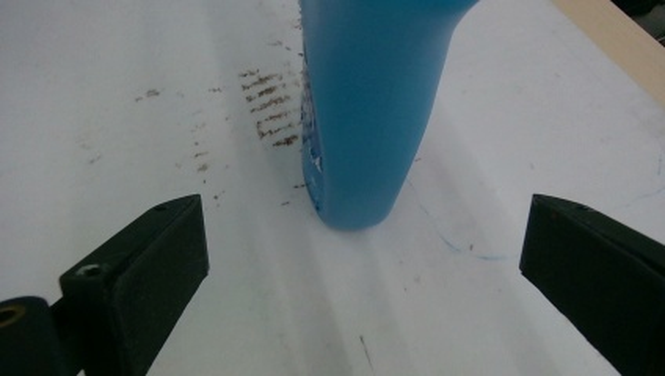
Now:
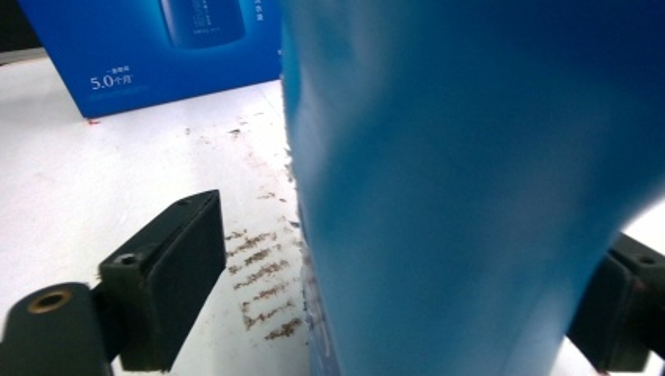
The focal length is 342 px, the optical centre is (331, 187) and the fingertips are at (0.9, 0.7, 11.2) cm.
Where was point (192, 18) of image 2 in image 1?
out of view
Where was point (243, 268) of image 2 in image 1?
[257, 98]
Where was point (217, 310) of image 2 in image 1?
[239, 125]
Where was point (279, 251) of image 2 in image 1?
[284, 88]
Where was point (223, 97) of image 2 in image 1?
out of view
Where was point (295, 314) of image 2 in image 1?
[294, 132]
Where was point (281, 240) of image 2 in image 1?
[286, 80]
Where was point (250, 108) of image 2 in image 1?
out of view
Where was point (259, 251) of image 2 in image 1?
[269, 87]
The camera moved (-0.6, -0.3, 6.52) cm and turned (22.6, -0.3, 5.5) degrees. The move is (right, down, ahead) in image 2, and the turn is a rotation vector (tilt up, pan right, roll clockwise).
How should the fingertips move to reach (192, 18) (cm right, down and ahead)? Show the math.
Match in image 1: out of view, so can't triangulate
Depth by eye ~ 29.2 cm
Right of the camera ~ -12.0 cm
Down from the camera ~ -14.6 cm
Offset = (right, down, depth) - fingertips = (-12.0, -14.6, 29.2) - (0.9, 0.7, 11.2) = (-12.9, -15.3, 18.0) cm
Would the fingertips close on that exact spot? no
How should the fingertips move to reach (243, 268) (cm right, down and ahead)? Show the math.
Match in image 1: (257, 98)
Lens distortion: small
With the camera's turn undone = (257, 98) rotated by (-22.6, 0.3, -5.5) degrees = (259, 242)
Parallax in y = 242 - 268 = -26 px
Pixels from centre = 242 - 187 = 55 px
Depth = (focal length * move down - pixels from centre * move ahead) / parallax = (342 * (-0.3) - 55 * 6.52) / (-26) = (-102.6 - 358.6) / (-26) = -461.2 / (-26) = 17.7 cm
Right of the camera = (x - centre x) * depth / focal length = (243 - 331) * 17.7 / 342 = -4.6 cm
Down from the camera = (y - centre y) * depth / focal length = (268 - 187) * 17.7 / 342 = 4.2 cm
Offset = (right, down, depth) - fingertips = (-4.6, 4.2, 17.7) - (0.9, 0.7, 11.2) = (-5.5, 3.5, 6.5) cm
Would the fingertips close on that exact spot? no
